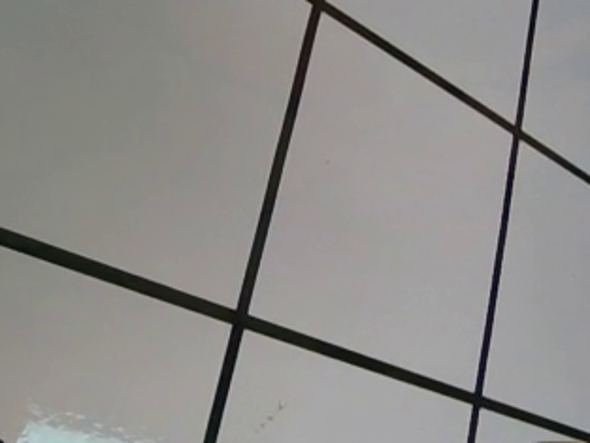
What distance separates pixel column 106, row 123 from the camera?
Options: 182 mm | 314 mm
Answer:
182 mm
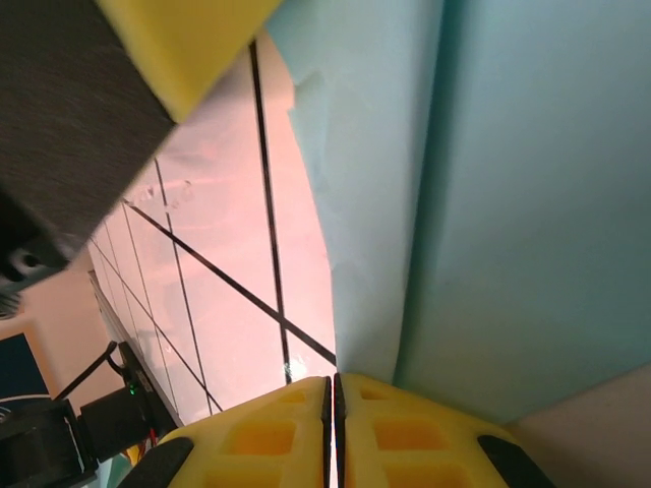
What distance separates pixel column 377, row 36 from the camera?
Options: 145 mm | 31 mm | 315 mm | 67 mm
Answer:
67 mm
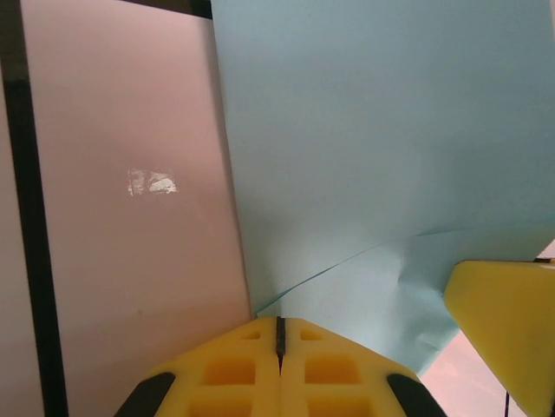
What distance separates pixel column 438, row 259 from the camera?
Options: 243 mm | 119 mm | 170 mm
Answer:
119 mm
